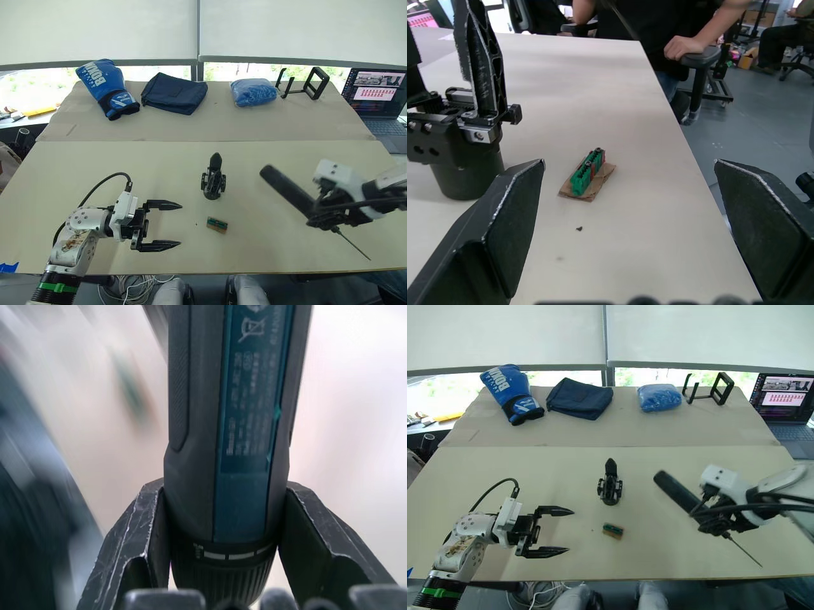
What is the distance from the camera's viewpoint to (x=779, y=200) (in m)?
0.07

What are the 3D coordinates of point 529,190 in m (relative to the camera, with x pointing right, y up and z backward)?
(-0.027, -0.013, -0.083)

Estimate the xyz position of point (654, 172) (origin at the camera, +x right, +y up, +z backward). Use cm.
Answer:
(4.0, -2.1, -23.4)

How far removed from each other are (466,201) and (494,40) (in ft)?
0.39

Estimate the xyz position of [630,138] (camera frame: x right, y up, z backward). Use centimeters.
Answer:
(2.3, 1.4, -28.1)

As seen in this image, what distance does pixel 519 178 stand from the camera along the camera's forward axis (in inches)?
3.00

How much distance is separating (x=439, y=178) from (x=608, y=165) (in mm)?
130

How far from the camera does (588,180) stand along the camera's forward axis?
0.662 feet

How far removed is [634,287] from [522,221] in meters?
0.10

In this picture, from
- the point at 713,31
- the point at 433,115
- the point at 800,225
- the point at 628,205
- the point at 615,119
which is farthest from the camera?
the point at 713,31

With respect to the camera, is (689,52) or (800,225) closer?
(800,225)

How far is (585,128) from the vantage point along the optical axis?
0.957 ft

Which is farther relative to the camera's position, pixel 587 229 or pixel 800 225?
pixel 587 229

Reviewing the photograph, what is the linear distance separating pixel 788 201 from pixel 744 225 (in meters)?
0.02

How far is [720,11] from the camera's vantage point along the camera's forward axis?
31.20 inches

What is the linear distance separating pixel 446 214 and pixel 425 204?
23 millimetres

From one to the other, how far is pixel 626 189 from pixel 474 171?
0.12 m

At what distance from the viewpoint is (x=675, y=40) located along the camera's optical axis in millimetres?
811

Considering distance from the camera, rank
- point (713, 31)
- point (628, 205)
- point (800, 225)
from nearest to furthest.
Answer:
point (800, 225) → point (628, 205) → point (713, 31)

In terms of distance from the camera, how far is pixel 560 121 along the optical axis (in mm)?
301

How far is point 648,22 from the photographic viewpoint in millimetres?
833

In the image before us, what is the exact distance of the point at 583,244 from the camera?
168 mm
